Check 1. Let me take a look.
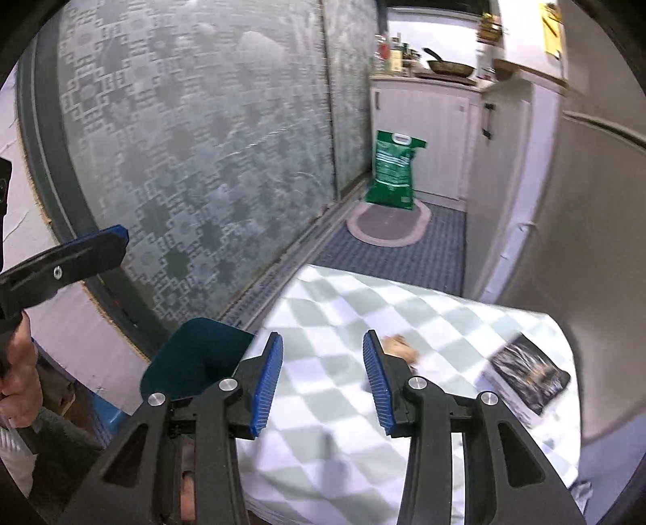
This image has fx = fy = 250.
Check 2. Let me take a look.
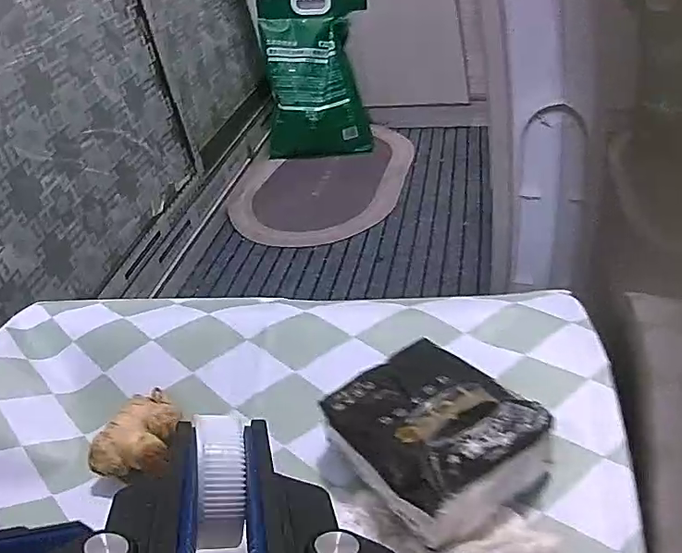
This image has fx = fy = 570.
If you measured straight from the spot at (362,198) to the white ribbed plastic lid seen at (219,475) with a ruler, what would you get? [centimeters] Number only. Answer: 115.2
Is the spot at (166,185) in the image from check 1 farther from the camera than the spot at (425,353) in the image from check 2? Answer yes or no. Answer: Yes
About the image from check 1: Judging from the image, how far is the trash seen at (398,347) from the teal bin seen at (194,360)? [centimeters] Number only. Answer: 47.5
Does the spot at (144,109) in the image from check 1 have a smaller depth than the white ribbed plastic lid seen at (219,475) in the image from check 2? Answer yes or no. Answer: No
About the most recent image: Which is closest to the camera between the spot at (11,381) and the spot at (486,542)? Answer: spot at (486,542)
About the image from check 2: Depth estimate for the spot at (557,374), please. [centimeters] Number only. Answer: 21.3
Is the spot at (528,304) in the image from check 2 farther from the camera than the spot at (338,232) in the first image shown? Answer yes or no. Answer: No
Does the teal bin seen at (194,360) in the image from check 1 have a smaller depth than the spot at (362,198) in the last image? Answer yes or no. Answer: Yes
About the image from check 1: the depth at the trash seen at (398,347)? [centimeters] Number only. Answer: 18.7
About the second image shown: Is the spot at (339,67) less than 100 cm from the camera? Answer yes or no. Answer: No
